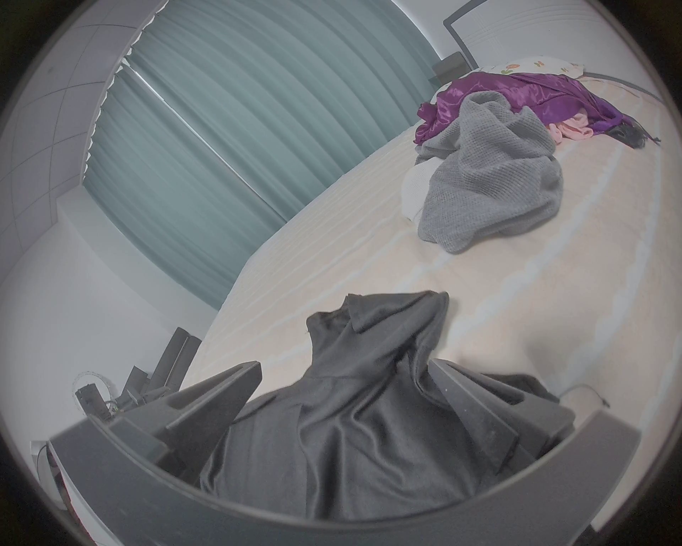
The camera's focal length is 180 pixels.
### Between the spot at pixel column 459, row 386 and the spot at pixel column 217, row 221, how far is it? (Unit: cm)
182 cm.

### ok so the spot at pixel column 244, row 417 and the spot at pixel column 471, row 206, which one is further away from the camera in this shot
The spot at pixel column 244, row 417.

### Based on this photo, what's the distance between the spot at pixel column 244, row 417 and the spot at pixel column 256, row 366? (Unit: cm)
23 cm.

